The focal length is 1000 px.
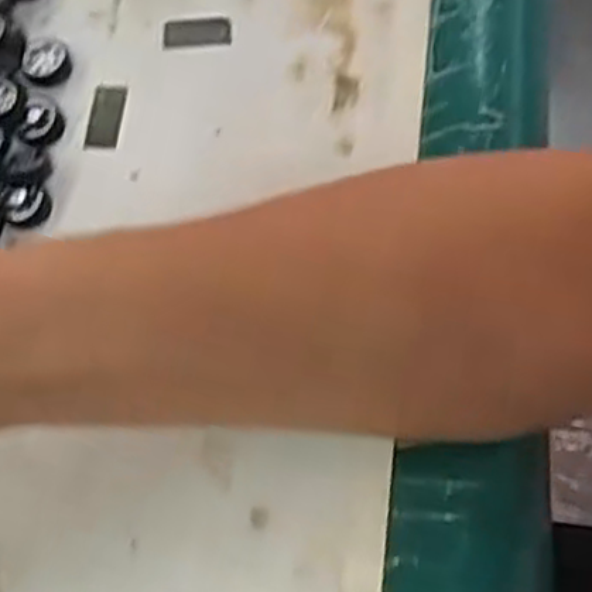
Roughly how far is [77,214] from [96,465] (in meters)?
0.098

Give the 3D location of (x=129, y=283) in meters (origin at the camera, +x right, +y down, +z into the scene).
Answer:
(-0.047, -0.004, 0.287)

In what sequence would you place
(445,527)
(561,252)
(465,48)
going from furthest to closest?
(465,48)
(445,527)
(561,252)

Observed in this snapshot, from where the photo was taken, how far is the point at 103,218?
0.380 metres

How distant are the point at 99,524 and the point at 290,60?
189 millimetres

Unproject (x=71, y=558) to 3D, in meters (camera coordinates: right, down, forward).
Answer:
(-0.073, 0.086, 0.335)

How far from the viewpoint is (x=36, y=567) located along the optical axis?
335 mm

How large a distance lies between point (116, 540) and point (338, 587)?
0.075m

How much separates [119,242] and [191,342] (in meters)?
0.036

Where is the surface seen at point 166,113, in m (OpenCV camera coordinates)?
(-0.051, -0.071, 0.390)

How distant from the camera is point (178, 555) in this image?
1.085 ft

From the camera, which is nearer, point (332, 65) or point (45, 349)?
point (45, 349)

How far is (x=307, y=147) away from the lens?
1.235ft

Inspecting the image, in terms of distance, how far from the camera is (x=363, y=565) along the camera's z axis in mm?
318

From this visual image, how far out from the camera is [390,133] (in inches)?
14.71

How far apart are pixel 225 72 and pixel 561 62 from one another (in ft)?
3.117

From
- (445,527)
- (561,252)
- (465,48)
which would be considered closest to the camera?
(561,252)

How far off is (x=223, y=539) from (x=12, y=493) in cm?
7.3

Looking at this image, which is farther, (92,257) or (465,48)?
(465,48)

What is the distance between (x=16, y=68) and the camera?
396mm

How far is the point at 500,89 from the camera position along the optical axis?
37.7cm

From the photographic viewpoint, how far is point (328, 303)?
0.951 ft
